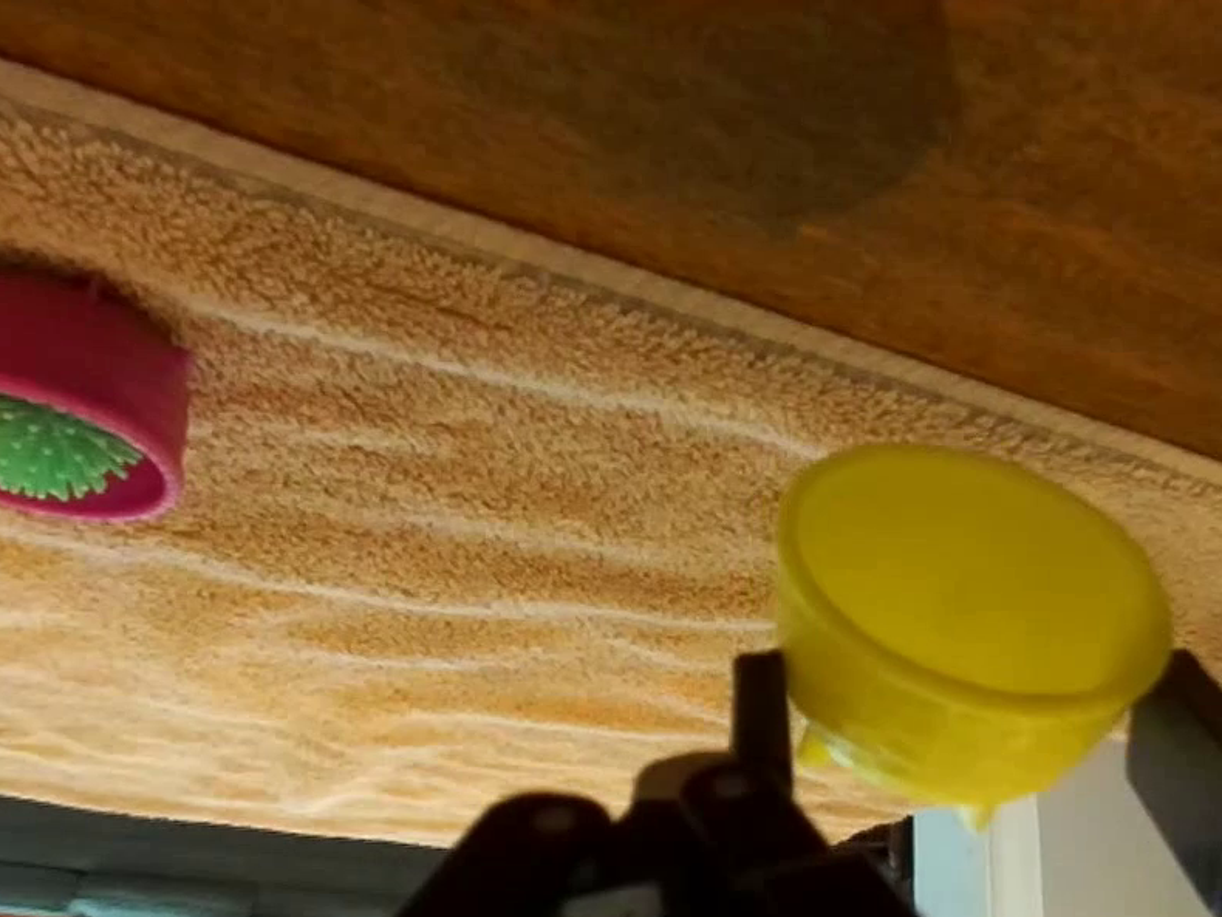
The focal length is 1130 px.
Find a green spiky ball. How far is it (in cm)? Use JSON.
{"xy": [34, 446], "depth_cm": 23.9}
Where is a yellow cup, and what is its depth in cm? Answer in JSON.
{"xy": [976, 582], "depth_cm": 15.8}
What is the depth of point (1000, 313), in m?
0.238
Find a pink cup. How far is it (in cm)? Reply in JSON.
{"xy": [58, 333], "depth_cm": 23.0}
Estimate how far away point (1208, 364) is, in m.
0.253
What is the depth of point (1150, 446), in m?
0.280
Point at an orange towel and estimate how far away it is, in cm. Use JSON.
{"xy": [458, 512], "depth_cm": 31.9}
